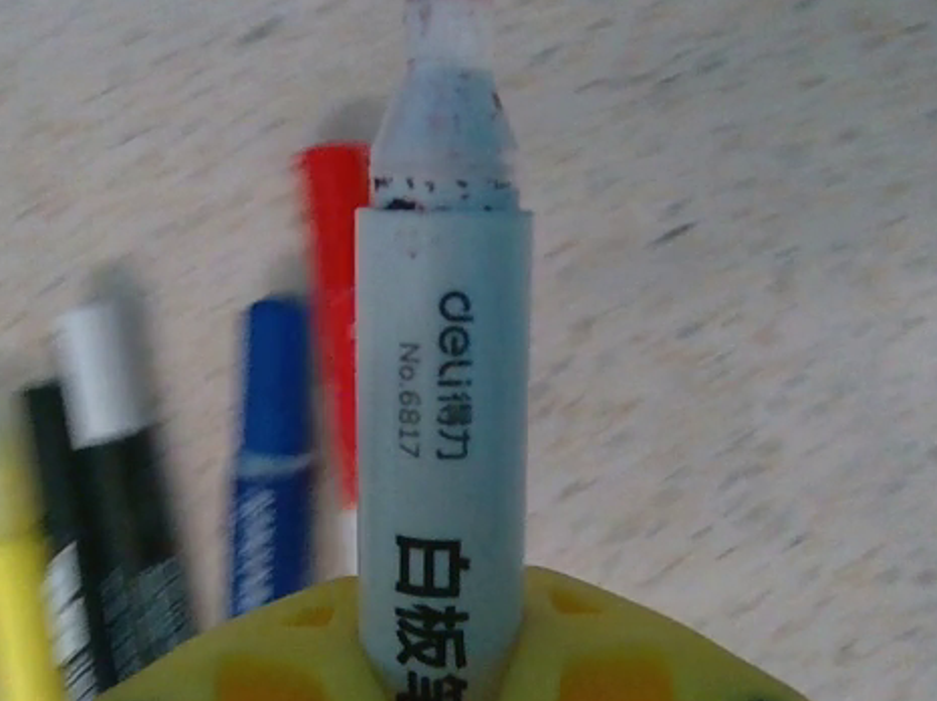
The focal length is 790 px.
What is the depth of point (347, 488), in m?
0.178
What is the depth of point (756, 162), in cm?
15.5
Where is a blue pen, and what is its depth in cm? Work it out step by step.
Position in the image: (273, 512)
Endpoints: (238, 455), (312, 457)
Apparent size = √((312 − 238)² + (457 − 455)²) = 74 px
True size ≈ 1.6 cm
Distance from the camera = focal length × true size / apparent size = 790 × 1.6 / 74 = 17.1 cm
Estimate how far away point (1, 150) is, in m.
0.199
